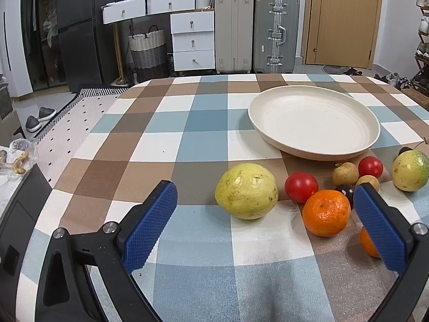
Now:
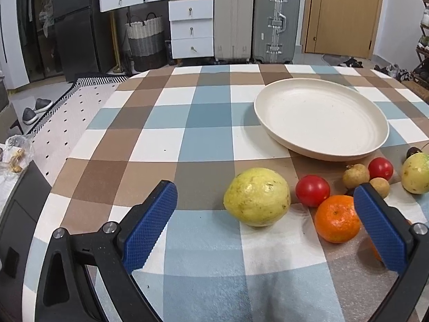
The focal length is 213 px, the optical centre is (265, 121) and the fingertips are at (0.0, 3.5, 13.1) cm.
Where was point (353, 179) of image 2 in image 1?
[342, 177]
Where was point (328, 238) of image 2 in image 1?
[315, 232]
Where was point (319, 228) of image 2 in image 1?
[306, 222]
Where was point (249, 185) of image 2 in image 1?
[237, 178]
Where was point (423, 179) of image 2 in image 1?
[414, 176]
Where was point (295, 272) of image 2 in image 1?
[283, 264]
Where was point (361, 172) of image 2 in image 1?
[350, 170]
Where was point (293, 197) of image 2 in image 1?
[283, 193]
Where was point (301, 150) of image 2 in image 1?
[293, 151]
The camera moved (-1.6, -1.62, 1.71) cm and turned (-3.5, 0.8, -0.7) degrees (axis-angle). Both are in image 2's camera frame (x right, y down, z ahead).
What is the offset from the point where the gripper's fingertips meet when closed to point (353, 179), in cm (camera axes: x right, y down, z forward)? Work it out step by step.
In image 1: (342, 177)
Lens distortion: too large to triangulate
Depth ≈ 25.2 cm
Right of the camera ≈ 11.5 cm
Down from the camera ≈ 7.5 cm
From the fingertips = (right, down, depth) − fingertips = (11.5, 7.5, 25.2) − (0.0, 3.5, 13.1) = (11.5, 4.0, 12.1) cm
Between the fingers? no
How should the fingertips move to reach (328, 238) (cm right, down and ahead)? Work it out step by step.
In image 1: (315, 232)
Lens distortion: too large to triangulate
Depth ≈ 18.6 cm
Right of the camera ≈ 6.5 cm
Down from the camera ≈ 11.9 cm
From the fingertips = (right, down, depth) − fingertips = (6.5, 11.9, 18.6) − (0.0, 3.5, 13.1) = (6.5, 8.4, 5.5) cm
Between the fingers? no
